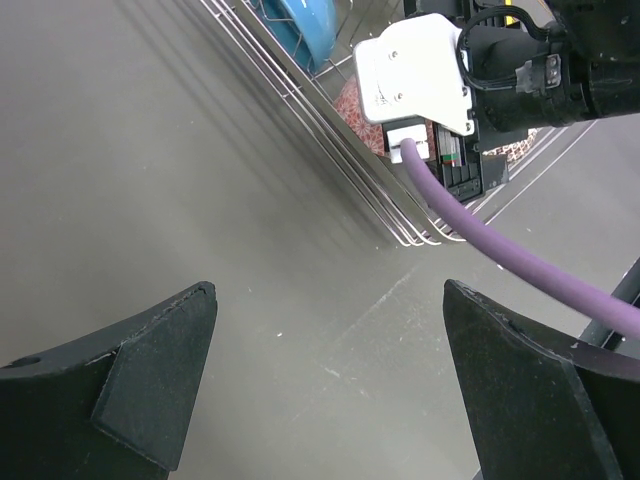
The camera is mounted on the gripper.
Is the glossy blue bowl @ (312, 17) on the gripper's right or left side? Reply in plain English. To reach the glossy blue bowl @ (312, 17), the hand has to go left.
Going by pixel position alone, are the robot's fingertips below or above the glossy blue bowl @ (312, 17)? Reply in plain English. The robot's fingertips appear below the glossy blue bowl @ (312, 17) in the 2D image.
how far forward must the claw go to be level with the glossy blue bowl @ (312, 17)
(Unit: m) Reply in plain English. Along the gripper's pointing direction, the glossy blue bowl @ (312, 17) lies ahead of the fingertips by 0.278 metres.
